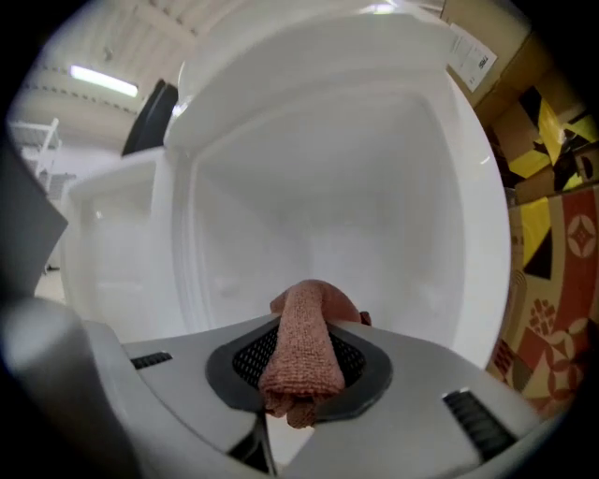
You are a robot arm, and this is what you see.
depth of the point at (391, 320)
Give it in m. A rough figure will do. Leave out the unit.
0.20
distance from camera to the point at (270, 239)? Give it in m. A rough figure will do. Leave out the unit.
0.25
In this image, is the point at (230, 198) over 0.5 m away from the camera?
nope
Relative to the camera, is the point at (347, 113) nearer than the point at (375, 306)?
yep
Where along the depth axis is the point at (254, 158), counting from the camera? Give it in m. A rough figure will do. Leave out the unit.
0.15
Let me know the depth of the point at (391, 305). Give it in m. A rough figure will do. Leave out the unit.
0.20
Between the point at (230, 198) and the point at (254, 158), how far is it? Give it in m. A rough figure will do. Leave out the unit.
0.07
